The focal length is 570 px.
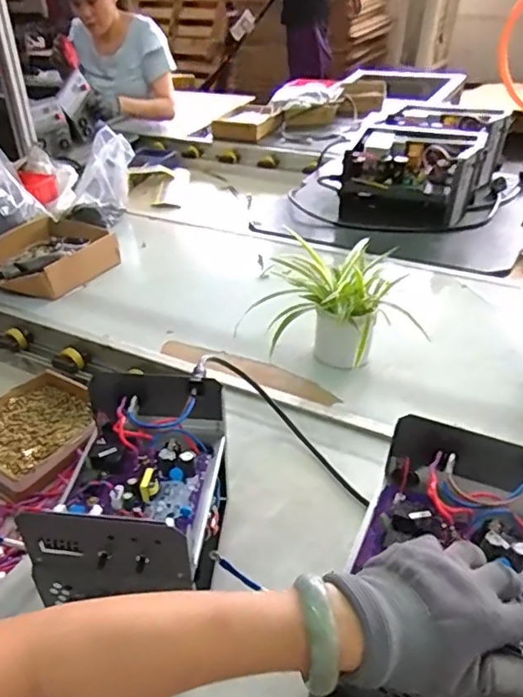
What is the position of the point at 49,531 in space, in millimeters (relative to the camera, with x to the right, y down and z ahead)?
(-185, 160, 471)

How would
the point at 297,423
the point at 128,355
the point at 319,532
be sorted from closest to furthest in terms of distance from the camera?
the point at 319,532 → the point at 297,423 → the point at 128,355

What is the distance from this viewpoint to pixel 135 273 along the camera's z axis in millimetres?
1498

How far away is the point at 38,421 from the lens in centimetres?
92.9

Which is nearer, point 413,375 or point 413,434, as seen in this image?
point 413,434

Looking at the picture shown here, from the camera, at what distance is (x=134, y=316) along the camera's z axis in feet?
3.571

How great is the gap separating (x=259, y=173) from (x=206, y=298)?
0.619 metres

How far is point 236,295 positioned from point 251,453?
2.523 feet

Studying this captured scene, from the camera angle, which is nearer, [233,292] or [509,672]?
[509,672]

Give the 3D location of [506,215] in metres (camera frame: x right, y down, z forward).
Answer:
(0.564, -0.301, 1.431)

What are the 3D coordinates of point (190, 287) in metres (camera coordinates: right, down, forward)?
(-0.189, -0.156, 1.514)

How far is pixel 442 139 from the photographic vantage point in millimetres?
1432

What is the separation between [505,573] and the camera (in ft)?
1.328

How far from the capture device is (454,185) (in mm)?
1341

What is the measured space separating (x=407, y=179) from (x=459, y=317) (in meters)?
0.470

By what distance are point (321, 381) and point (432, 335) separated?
0.220 meters

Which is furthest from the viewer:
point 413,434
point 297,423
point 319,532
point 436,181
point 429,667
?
point 436,181

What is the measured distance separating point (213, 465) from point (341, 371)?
0.414m

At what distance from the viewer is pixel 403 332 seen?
3.268ft

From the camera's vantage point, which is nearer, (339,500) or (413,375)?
(339,500)

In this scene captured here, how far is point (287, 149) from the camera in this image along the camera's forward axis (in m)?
1.959

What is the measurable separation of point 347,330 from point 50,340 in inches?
22.98

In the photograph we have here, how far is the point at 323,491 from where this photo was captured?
722mm
